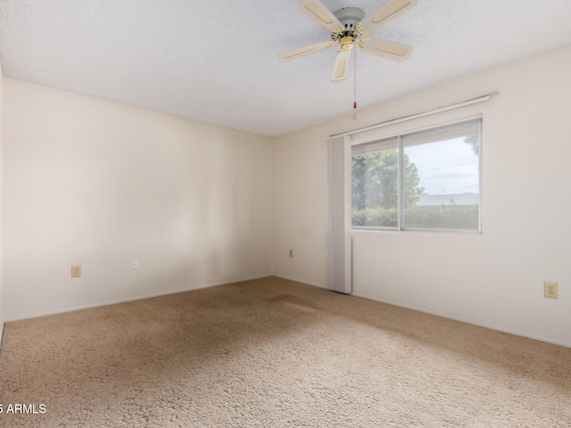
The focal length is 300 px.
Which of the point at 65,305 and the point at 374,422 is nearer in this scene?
the point at 374,422

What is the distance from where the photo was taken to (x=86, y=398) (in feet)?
5.40

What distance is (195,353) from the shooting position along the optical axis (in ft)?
7.11

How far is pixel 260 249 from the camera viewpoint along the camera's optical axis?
15.9 feet

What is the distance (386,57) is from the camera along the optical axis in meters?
2.02

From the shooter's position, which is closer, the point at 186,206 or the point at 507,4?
the point at 507,4

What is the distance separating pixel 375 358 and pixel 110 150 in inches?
134

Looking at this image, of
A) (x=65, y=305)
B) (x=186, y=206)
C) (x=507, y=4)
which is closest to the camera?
(x=507, y=4)

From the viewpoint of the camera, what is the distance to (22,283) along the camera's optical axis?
292 cm

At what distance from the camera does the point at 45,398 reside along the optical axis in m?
1.65

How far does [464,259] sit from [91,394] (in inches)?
119

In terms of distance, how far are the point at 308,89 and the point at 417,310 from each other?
2.58 meters

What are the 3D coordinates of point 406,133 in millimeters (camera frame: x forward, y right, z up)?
(3320, 1376, 908)

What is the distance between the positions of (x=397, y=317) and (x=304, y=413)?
1.74 metres

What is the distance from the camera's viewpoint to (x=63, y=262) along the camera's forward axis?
314 centimetres

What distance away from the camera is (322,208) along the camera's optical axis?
4179 mm

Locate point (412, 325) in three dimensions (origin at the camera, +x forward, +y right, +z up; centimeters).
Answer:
(269, 117, -102)

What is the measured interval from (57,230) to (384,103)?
3.77 metres

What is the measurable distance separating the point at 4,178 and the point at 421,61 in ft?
12.7

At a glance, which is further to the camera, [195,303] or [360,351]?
[195,303]

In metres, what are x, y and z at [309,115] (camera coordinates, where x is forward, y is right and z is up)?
(3.90, 0.32, 1.29)

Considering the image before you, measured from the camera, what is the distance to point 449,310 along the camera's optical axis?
9.42 ft

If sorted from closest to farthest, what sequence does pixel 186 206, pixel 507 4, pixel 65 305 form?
1. pixel 507 4
2. pixel 65 305
3. pixel 186 206
